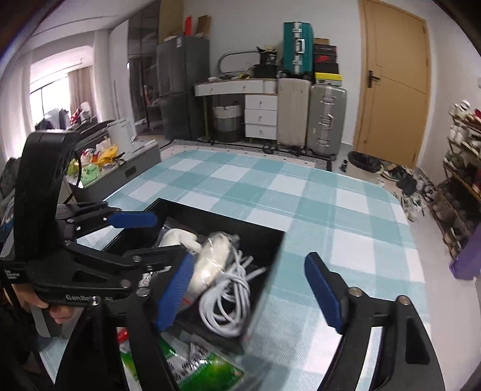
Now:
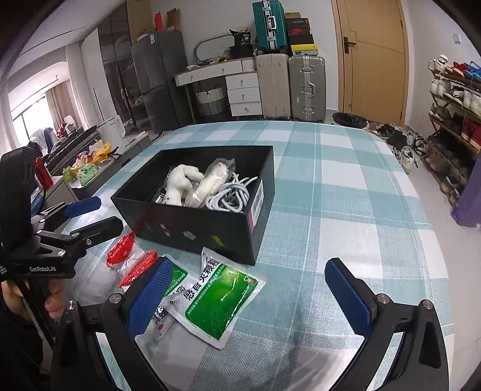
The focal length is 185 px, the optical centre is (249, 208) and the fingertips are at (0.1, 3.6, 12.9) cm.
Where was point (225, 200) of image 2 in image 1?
[222, 300]
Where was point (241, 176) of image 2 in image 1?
[244, 254]
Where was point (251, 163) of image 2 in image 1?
[259, 241]
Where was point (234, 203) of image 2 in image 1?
[231, 303]
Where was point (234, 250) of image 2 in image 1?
[225, 346]
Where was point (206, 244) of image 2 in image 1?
[196, 332]
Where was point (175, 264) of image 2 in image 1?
[163, 339]
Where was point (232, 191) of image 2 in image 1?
[231, 284]
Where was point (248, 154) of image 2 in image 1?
[256, 232]
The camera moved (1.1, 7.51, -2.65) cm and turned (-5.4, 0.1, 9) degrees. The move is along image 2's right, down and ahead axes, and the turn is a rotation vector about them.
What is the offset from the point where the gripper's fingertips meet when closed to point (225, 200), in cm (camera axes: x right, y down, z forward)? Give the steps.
Match in image 1: (222, 300)
Lens distortion: too large to triangulate
Depth by eye ≈ 18.4 cm
Right of the camera = (x − centre x) × depth ÷ focal length = (225 − 249) × 18.4 ÷ 185 = -2.4 cm
Down from the camera = (y − centre y) × depth ÷ focal length = (200 − 208) × 18.4 ÷ 185 = -0.8 cm
From the fingertips = (right, down, depth) − fingertips = (-2.4, -0.8, 18.4) − (0.1, 3.6, 12.9) = (-2.5, -4.4, 5.5) cm
Is that point where the fingertips would close? no
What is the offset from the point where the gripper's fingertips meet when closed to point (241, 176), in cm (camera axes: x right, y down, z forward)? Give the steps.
Match in image 1: (244, 254)
Lens distortion: small
Without the rotation = (244, 254) rotated by (5.4, -0.1, -9) degrees = (250, 236)
Parallax in y = 236 − 176 = 60 px
Pixels from centre = 236 − 208 = 28 px
Depth = (focal length × move down − pixels from centre × move ahead) ÷ parallax = (185 × 7.51 − 28 × (-2.65)) ÷ 60 = (1389.35 − (-74.2)) ÷ 60 = 1463.55 ÷ 60 = 24.4 cm
Right of the camera = (x − centre x) × depth ÷ focal length = (241 − 249) × 24.4 ÷ 185 = -1.1 cm
Down from the camera = (y − centre y) × depth ÷ focal length = (176 − 208) × 24.4 ÷ 185 = -4.2 cm
From the fingertips = (right, down, depth) − fingertips = (-1.1, -4.2, 24.4) − (0.1, 3.6, 12.9) = (-1.2, -7.8, 11.5) cm
Is that point where the fingertips would close? no
